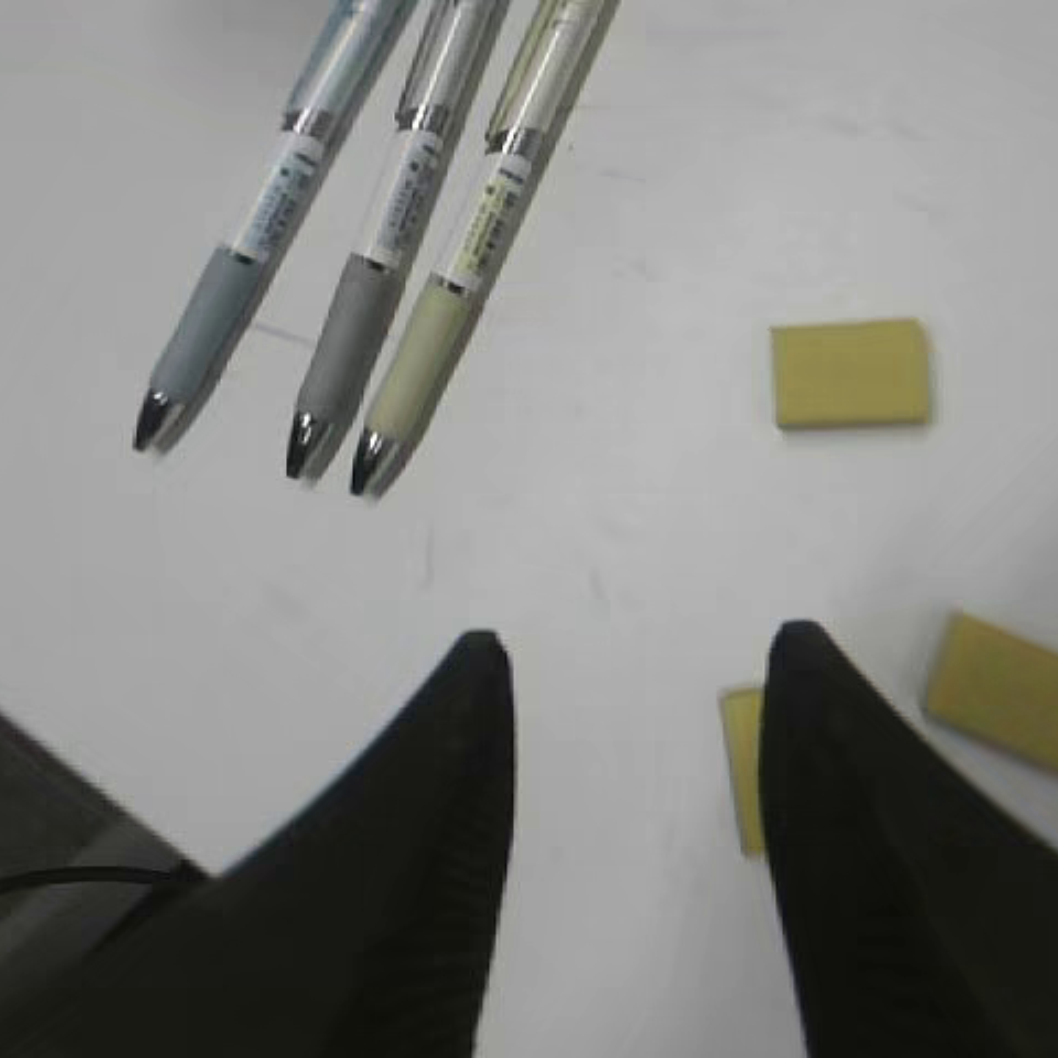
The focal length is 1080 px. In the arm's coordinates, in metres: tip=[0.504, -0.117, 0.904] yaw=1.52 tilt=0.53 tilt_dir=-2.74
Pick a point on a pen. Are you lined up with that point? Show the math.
Pen: at (560, 31)
Spot straight below the gripper: (761, 631)
Gap right in the image ≈ -0.046 m
Gap up in the image ≈ 0.137 m
Image right, in the arm's axes = (cos(yaw), sin(yaw)) = (cos(1.52), sin(1.52)) = (0.051, 0.999)
Image up, in the arm's axes = (-sin(yaw), cos(yaw)) = (-0.999, 0.051)
Move = gap right * image right + gap up * image up = -0.046 * (0.051, 0.999) + 0.137 * (-0.999, 0.051) = (-0.139, -0.039) m
Goal = tip + move = (0.504, -0.117) + (-0.139, -0.039) = (0.365, -0.156) m
Length of the move = sqrt((-0.139)^2 + (-0.039)^2) = 0.144 m
Lined up (within 0.02 m)? 0.144 >= 0.02, so no
